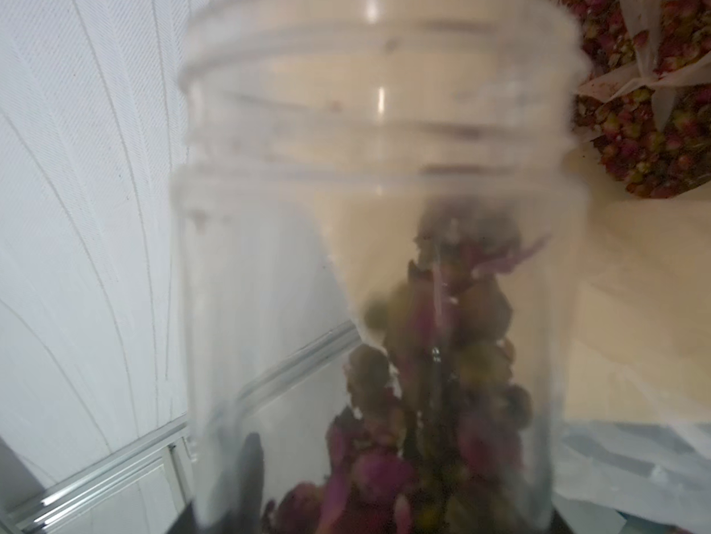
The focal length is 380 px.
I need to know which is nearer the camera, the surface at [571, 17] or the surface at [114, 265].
the surface at [571, 17]
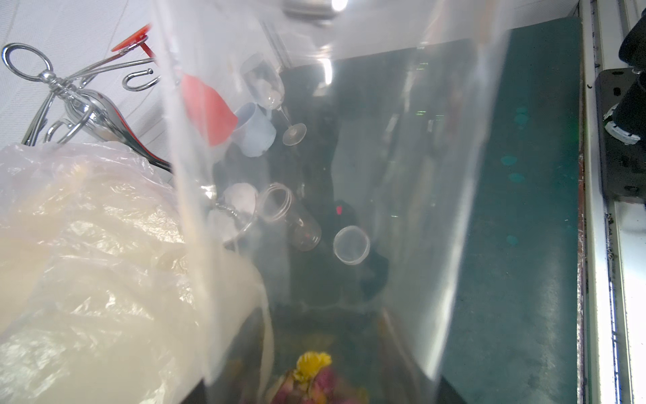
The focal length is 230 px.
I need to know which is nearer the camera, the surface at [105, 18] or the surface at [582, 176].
the surface at [582, 176]
